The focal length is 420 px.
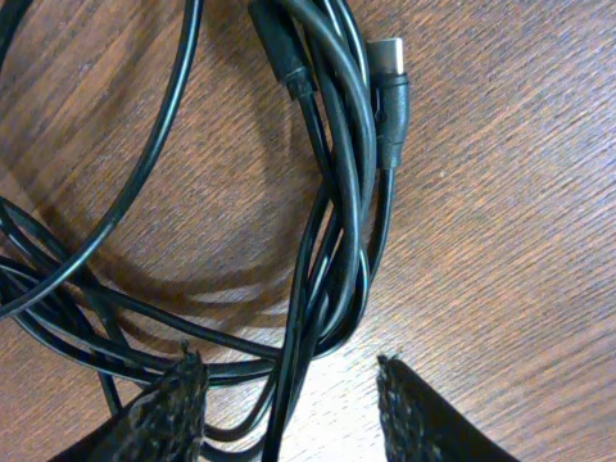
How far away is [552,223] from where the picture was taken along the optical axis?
0.107 m

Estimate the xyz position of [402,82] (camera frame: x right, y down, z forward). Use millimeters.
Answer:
(20, -32, 90)

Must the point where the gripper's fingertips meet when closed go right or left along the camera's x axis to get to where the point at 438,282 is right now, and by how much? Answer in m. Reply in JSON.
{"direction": "right", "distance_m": 0.039}

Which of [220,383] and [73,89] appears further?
[220,383]

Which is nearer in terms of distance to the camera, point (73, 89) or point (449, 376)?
point (73, 89)

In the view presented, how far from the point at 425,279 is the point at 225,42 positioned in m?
0.081

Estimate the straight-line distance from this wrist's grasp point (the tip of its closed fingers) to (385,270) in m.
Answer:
0.041

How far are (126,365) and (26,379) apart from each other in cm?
5.6

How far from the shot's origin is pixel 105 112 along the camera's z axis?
108 mm

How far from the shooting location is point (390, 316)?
124 millimetres

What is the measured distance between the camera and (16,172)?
0.118 meters

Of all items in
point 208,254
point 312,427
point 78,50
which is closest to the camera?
point 78,50

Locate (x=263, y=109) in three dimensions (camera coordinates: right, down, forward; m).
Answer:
(-0.011, -0.030, 0.103)

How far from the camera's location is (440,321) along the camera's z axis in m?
0.123

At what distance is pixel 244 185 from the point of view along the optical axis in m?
0.112

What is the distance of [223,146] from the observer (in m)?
0.108

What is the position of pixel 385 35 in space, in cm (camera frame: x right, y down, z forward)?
(1.7, -4.4, 9.3)

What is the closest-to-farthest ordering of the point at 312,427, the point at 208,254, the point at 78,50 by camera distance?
1. the point at 78,50
2. the point at 208,254
3. the point at 312,427

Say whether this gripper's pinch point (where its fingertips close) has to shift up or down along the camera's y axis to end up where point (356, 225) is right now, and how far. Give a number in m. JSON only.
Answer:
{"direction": "up", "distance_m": 0.035}

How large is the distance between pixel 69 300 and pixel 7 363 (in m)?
0.048

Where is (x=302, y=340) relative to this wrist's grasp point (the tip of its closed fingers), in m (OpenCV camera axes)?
(0.001, -0.008, 0.003)

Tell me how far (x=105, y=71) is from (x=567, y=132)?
113 mm

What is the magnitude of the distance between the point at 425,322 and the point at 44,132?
0.120 metres

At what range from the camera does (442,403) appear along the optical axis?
0.072 meters

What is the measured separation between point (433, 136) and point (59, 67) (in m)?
0.095

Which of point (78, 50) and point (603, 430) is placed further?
point (603, 430)

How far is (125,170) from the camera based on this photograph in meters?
0.114
